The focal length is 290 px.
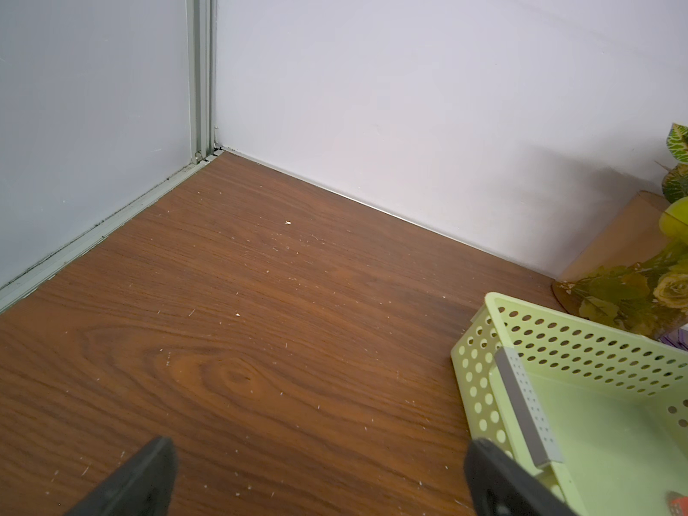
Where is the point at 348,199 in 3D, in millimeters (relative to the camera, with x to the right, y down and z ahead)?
(5, -100, 554)

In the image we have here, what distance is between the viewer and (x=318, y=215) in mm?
475

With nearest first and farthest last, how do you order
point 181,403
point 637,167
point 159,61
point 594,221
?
1. point 181,403
2. point 159,61
3. point 637,167
4. point 594,221

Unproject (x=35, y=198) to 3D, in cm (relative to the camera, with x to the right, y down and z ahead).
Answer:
(-31.2, -5.7, 27.3)

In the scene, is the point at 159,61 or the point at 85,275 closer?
the point at 85,275

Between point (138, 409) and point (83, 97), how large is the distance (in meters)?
0.31

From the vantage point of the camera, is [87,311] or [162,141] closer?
[87,311]

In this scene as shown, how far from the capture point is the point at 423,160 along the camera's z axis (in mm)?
510

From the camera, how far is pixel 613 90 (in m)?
0.43

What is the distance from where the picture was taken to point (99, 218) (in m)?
0.35

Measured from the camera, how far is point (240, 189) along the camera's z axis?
453 millimetres

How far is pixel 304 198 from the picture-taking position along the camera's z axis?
498 mm

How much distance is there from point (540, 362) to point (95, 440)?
16.70 inches

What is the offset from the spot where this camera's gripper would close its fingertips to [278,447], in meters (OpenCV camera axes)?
(-0.042, 0.075, 0.113)

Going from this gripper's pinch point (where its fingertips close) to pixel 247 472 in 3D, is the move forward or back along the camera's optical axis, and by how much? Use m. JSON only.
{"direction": "forward", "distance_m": 0.094}

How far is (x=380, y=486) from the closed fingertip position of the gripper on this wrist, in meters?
0.16

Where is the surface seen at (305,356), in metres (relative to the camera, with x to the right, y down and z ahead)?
(-0.038, 0.089, 0.270)

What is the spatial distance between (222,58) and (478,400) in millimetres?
572

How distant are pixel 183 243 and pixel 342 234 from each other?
22.5cm

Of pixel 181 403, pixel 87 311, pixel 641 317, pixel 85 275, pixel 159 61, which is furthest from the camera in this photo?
pixel 641 317

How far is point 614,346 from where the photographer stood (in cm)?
32.7

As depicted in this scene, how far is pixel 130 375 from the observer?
0.20 metres

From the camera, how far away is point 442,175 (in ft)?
1.70

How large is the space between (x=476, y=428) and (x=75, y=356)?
331 millimetres

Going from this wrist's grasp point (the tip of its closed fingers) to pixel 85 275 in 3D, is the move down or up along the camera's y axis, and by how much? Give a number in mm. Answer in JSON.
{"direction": "up", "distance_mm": 42}

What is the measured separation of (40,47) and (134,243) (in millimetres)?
175

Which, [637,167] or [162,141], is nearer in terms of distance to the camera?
[162,141]
